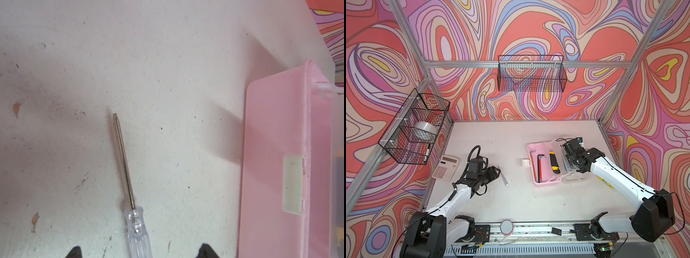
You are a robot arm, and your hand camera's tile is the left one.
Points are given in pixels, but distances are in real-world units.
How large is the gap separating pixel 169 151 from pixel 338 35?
73.4 centimetres

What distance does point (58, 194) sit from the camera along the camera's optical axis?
0.117 m

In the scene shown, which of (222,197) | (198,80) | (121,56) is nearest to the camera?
(121,56)

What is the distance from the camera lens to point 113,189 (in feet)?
0.478

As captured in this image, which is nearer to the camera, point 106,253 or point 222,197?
point 106,253

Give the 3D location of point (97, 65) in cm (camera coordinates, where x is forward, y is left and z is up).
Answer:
(14.4, 5.6, 4.3)

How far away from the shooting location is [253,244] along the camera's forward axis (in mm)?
253

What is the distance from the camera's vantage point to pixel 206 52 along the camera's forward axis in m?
0.244

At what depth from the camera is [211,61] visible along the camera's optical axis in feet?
0.821

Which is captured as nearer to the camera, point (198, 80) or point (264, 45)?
point (198, 80)

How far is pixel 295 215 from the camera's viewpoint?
22.8 cm

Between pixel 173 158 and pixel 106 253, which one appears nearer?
pixel 106 253

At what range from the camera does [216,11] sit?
0.866 feet

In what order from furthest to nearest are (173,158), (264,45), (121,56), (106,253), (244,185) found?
(264,45), (244,185), (173,158), (121,56), (106,253)

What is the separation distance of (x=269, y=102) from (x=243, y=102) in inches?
1.36

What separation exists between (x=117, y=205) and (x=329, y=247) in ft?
0.961

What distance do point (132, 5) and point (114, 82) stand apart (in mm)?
66

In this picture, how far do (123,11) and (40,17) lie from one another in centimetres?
6.6

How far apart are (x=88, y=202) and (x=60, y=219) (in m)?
0.021

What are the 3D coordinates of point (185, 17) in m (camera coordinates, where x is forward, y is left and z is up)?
(0.221, -0.012, 0.107)

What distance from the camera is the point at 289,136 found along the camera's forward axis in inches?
9.78

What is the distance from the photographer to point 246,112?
29.5cm

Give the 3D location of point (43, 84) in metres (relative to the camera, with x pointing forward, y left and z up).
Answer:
(0.116, 0.081, 0.026)
